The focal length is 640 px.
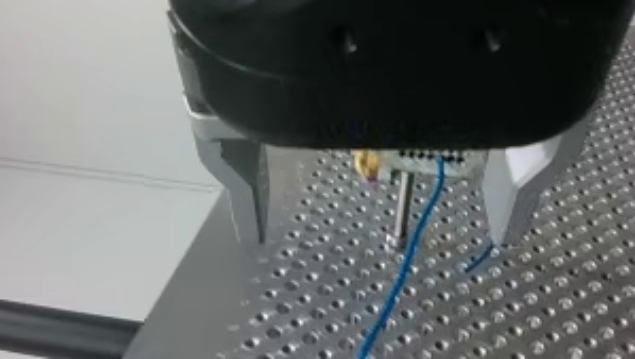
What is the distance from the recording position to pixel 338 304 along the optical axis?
14.81 inches

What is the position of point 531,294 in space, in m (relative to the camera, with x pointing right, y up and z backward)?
(0.129, -0.069, -0.386)

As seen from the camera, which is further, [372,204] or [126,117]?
[126,117]

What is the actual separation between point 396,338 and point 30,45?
1.460 meters

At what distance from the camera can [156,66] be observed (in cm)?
152.4

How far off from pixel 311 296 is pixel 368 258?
0.051m

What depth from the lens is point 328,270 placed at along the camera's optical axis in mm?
403

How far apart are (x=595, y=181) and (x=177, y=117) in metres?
1.236

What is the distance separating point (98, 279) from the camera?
140.7cm

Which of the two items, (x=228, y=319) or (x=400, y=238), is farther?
(x=400, y=238)

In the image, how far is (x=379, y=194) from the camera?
47.5 cm

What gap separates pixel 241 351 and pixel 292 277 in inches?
2.56

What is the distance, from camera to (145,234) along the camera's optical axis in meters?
1.545

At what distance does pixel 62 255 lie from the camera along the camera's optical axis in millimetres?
1469

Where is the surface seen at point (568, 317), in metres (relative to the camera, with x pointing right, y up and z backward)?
(0.144, -0.079, -0.369)

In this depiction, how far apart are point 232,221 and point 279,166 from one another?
0.265ft

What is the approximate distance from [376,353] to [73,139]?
150.6cm

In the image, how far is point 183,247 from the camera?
1.512m

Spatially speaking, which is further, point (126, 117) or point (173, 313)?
point (126, 117)

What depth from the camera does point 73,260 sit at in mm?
1457

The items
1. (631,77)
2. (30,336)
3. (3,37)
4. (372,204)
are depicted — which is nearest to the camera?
(30,336)

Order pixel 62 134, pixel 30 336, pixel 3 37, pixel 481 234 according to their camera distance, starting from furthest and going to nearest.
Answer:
pixel 62 134 → pixel 3 37 → pixel 481 234 → pixel 30 336

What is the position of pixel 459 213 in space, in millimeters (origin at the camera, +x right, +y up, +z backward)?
(102, -24, -460)
